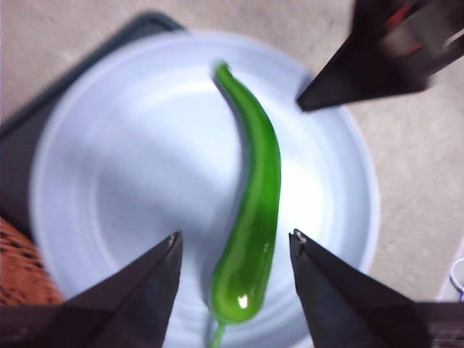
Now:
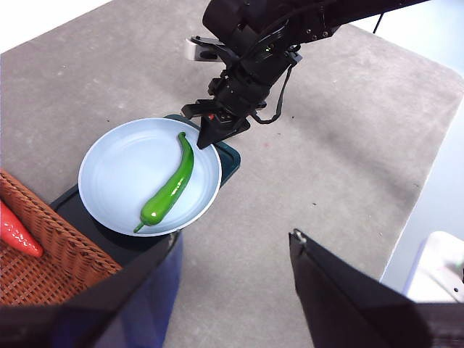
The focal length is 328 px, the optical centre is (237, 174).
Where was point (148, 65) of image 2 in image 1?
out of view
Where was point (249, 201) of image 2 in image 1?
hidden
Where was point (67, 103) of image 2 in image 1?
out of view
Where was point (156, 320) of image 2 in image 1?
on the gripper
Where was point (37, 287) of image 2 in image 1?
out of view
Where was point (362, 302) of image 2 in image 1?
on the gripper
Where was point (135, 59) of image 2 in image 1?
out of view
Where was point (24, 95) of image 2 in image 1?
out of view
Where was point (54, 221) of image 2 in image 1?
out of view
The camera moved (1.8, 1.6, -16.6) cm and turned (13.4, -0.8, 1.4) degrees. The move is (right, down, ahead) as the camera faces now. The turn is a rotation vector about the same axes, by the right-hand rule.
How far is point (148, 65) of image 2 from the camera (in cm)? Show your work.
In image 1: out of view, so can't triangulate
Depth ≈ 66.4 cm
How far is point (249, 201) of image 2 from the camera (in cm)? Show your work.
In image 1: hidden, so can't triangulate
Depth ≈ 50.3 cm
